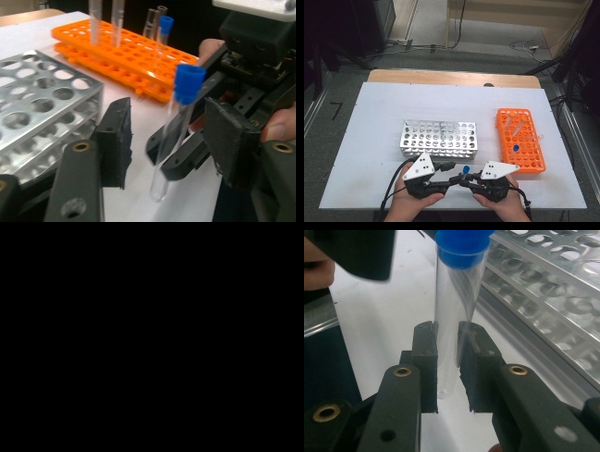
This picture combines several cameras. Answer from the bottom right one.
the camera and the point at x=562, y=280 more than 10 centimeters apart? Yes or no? yes
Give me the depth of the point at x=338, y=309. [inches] About 9.7 inches.
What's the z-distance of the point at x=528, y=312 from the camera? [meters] Around 0.191 meters.
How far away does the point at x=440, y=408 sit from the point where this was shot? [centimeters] Depth: 16.3 centimeters.
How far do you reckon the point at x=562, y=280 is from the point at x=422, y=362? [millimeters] 123 millimeters
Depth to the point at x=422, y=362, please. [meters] Its depth is about 0.075 meters.
